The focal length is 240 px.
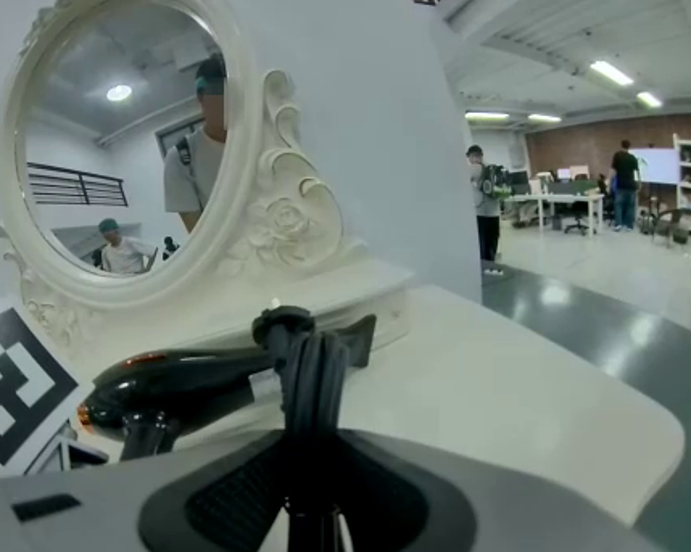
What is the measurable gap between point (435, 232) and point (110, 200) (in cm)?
523.4

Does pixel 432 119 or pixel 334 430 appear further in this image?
pixel 432 119

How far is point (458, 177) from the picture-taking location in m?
0.478

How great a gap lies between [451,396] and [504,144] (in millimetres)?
5466

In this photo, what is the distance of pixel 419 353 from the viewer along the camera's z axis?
0.925 feet

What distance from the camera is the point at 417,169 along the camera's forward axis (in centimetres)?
43.8

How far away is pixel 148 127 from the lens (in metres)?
3.178

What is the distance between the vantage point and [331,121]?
36.2 cm

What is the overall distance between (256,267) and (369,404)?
258mm

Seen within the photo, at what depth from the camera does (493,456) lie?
0.467 ft

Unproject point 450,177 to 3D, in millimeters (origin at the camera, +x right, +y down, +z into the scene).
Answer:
(211, -199, 470)

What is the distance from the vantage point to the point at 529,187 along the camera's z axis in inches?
157.33

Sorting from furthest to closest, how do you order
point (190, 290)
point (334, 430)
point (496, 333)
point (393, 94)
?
point (393, 94), point (190, 290), point (496, 333), point (334, 430)

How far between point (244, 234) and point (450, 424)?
351mm

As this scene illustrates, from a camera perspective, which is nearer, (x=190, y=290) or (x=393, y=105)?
(x=190, y=290)

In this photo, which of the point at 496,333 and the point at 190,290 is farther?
the point at 190,290

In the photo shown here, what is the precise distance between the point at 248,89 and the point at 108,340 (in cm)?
47.4

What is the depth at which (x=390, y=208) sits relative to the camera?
1.399 feet

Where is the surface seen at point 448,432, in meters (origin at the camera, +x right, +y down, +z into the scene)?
(0.090, 0.127, 0.173)

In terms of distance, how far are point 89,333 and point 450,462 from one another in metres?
0.543

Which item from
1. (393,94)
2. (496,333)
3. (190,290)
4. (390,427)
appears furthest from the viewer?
(393,94)

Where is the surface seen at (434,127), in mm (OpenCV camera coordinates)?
(175, -288, 439)

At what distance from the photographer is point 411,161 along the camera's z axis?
0.431m
